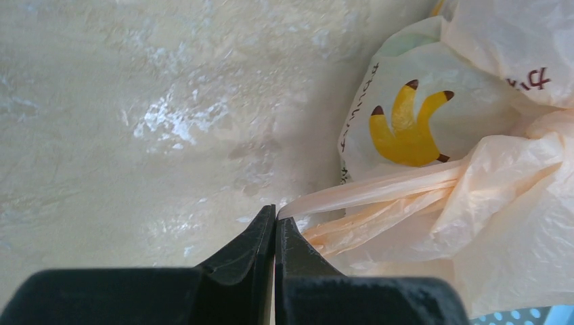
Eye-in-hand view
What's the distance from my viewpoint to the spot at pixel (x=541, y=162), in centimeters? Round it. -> Approx. 14 cm
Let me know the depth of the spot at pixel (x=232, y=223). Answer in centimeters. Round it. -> Approx. 28 cm
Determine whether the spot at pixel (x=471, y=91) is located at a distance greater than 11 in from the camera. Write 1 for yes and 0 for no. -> 0
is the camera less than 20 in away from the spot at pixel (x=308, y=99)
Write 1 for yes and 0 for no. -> 1
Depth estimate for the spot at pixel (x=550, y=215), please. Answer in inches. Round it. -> Approx. 6 in
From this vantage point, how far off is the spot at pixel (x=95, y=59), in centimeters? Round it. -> Approx. 22 cm
